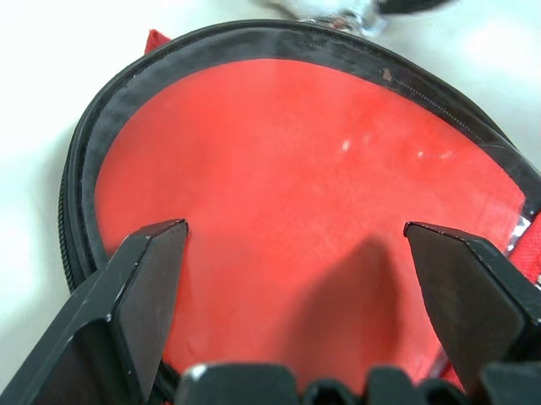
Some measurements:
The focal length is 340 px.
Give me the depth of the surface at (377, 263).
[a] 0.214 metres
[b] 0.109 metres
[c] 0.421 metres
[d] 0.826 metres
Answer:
b
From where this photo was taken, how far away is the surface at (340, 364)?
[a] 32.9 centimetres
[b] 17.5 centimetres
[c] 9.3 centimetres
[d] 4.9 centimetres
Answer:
c
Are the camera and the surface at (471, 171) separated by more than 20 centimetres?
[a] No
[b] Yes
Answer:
a
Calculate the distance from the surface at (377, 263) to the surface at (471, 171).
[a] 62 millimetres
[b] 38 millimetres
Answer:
a
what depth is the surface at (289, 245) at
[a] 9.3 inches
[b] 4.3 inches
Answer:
b
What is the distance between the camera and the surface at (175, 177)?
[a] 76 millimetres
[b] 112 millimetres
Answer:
b
